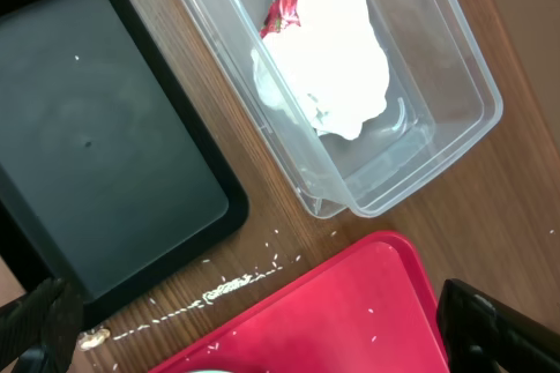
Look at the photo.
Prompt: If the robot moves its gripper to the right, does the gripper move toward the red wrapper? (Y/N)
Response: Y

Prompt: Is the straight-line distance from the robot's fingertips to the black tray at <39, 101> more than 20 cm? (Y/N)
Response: Y

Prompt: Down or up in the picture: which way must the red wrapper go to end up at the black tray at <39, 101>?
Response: down

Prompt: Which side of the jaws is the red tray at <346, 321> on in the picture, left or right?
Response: right

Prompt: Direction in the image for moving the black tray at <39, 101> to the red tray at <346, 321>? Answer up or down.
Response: down

